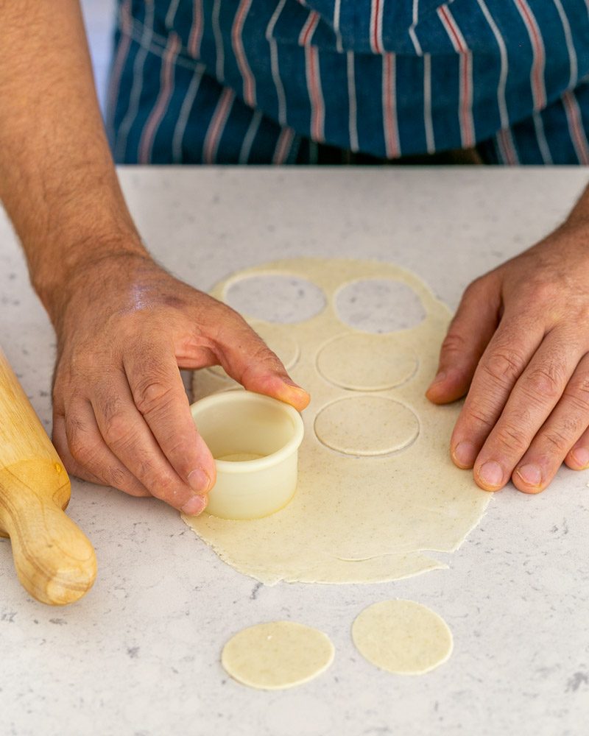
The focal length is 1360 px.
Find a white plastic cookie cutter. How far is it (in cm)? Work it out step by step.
Position in the image: (249, 452)
Opposite edges: (239, 390), (258, 518)
Apparent size = sqrt((258 - 239)**2 + (518 - 390)**2) = 129 px
Real size ~ 9.2 cm
Distance = focal length * real size / apparent size = 1360 * 9.2 / 129 = 97.0 cm
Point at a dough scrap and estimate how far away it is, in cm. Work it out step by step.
Position in the image: (355, 488)
Opposite edges: (347, 581), (369, 263)
Apparent size = sqrt((369 - 347)**2 + (581 - 263)**2) = 319 px
Real size ~ 22.3 cm
Distance = focal length * real size / apparent size = 1360 * 22.3 / 319 = 95.1 cm
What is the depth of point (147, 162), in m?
1.39
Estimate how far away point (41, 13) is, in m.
1.13
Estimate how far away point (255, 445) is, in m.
0.99
